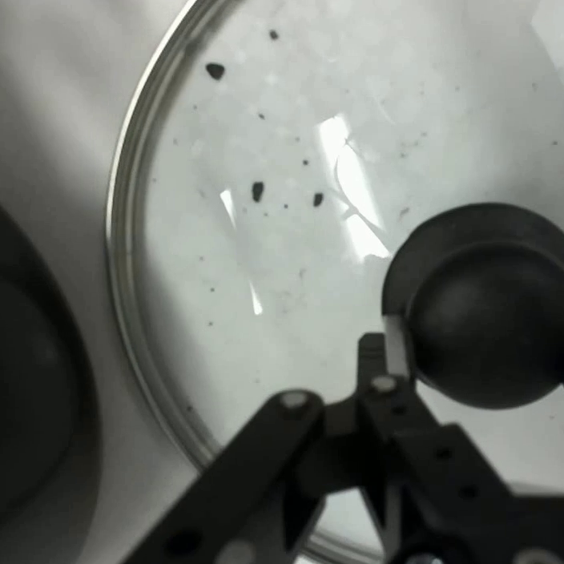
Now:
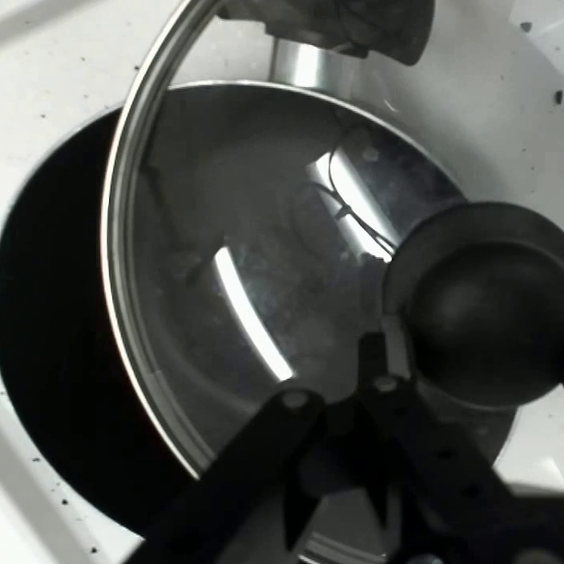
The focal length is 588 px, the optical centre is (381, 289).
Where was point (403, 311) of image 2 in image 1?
moved
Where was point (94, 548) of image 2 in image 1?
out of view
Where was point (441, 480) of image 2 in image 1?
on the gripper
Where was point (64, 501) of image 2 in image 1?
out of view
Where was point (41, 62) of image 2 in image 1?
out of view
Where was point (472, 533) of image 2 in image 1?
on the gripper
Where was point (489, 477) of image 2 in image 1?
on the gripper
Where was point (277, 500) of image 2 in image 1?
on the gripper
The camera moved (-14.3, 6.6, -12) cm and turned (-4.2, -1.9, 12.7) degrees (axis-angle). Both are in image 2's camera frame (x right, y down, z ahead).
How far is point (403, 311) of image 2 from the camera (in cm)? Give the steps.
Same point in image 1: it moved, so can't triangulate
Depth ≈ 16.2 cm
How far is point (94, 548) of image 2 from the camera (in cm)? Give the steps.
Same point in image 1: out of view, so can't triangulate
Depth ≈ 44.9 cm
